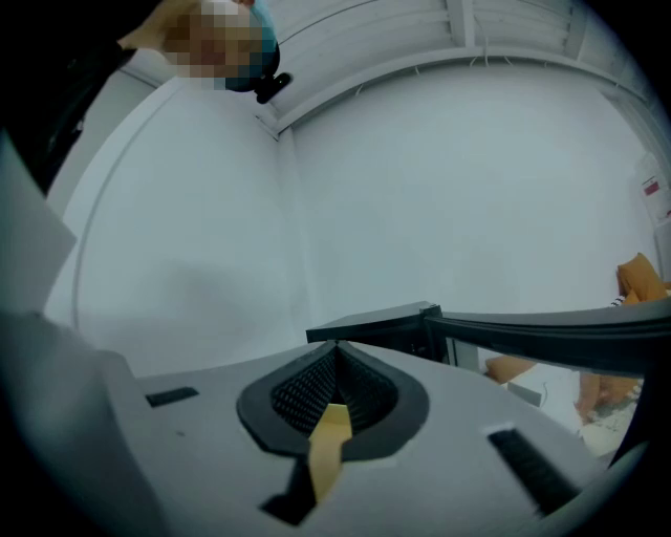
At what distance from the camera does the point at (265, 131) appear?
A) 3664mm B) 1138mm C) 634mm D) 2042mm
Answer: B)
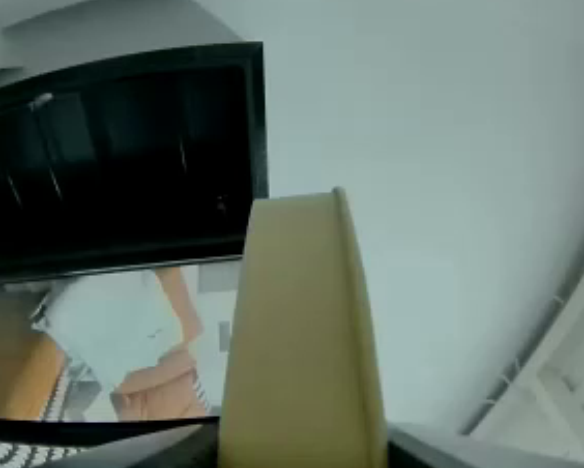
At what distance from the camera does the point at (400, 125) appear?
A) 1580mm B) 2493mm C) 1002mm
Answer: C)
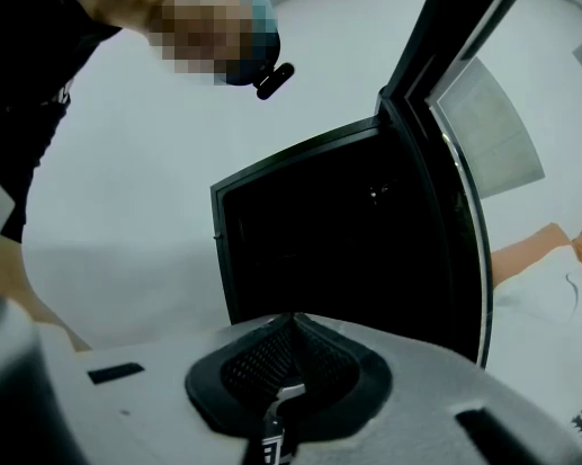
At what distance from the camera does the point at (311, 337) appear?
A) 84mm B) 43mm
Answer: A)
